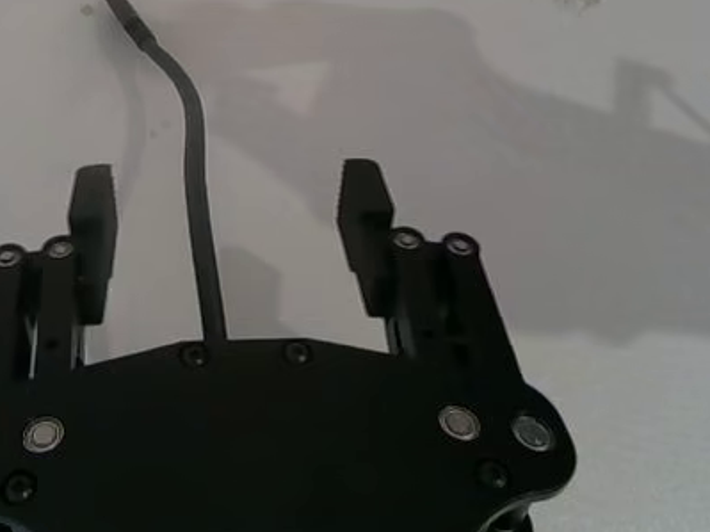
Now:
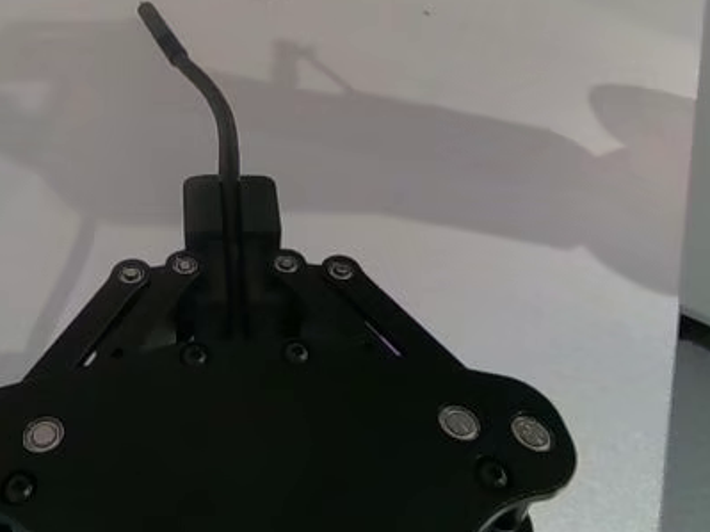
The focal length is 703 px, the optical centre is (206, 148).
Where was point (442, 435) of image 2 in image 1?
on the gripper
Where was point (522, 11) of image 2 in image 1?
out of view
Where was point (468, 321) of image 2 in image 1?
out of view
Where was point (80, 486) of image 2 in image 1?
on the gripper
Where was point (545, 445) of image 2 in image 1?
on the gripper
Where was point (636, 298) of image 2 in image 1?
out of view
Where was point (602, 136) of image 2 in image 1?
out of view
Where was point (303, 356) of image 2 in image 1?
on the gripper
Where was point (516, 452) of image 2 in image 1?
on the gripper
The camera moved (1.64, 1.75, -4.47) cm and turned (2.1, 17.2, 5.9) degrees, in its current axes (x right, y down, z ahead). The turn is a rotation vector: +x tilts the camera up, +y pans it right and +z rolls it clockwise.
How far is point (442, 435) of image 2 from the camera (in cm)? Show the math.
In image 1: it moves with the camera, so can't triangulate
Depth by eye ≈ 10.4 cm
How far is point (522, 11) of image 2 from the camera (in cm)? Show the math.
In image 1: out of view, so can't triangulate
Depth by eye ≈ 38.2 cm
